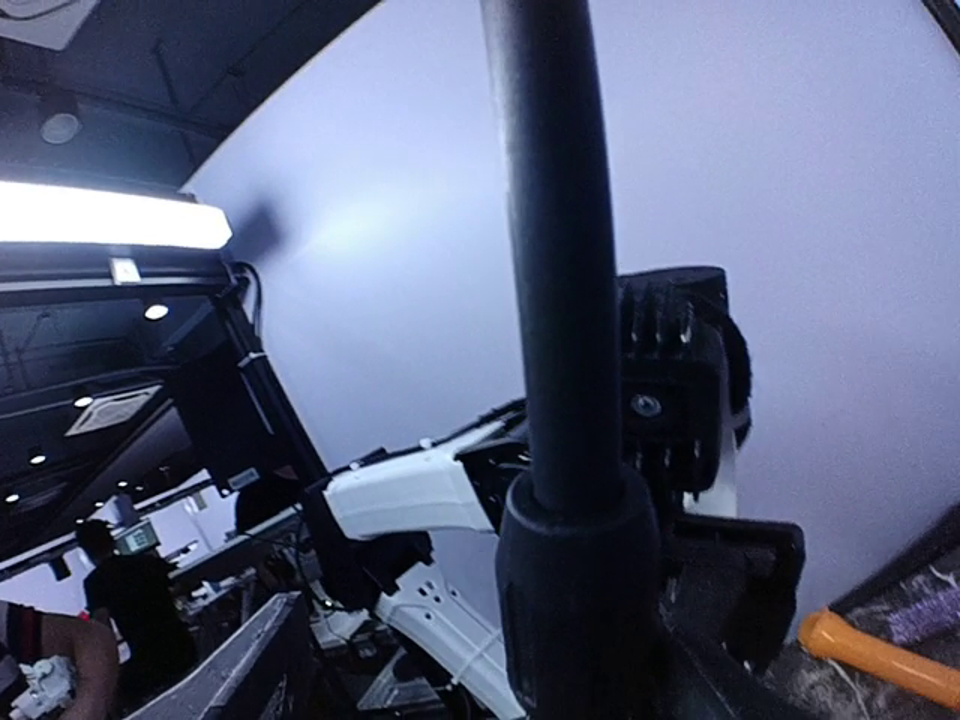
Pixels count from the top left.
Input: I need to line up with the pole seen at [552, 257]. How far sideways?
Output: 0.4 in right
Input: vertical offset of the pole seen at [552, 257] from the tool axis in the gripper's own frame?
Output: 2.9 in up
